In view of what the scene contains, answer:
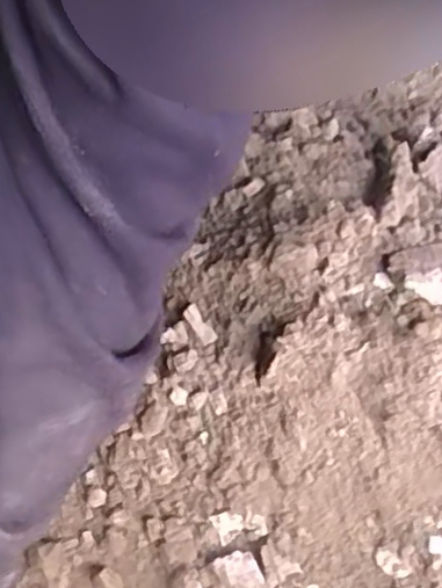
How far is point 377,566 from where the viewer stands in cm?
46.2

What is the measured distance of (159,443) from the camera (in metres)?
0.466

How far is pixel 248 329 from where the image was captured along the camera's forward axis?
44.0 centimetres

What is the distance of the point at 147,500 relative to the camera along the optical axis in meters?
0.472

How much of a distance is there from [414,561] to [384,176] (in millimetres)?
230

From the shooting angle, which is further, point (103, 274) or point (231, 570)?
point (231, 570)

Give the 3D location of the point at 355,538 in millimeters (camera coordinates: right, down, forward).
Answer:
(79, 143, 456)

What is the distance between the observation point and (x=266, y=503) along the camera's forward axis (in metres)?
0.449

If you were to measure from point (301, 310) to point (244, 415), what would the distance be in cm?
7.1

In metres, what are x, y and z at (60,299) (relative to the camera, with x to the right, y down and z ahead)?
(-0.054, 0.002, 0.273)

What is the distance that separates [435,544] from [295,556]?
0.268ft

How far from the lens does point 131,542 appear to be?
47.4 centimetres

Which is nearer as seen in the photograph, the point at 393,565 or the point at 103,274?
the point at 103,274

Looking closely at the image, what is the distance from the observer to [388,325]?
0.410m

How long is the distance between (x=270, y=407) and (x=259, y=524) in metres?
0.076

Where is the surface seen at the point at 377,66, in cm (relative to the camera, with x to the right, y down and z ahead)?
(5.6, -8.1, 30.1)

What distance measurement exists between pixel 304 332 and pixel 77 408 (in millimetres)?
157

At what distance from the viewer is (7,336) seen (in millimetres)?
269

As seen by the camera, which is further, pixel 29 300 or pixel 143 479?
pixel 143 479

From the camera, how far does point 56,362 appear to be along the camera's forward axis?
28.2 centimetres

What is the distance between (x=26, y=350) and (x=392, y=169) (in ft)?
0.959
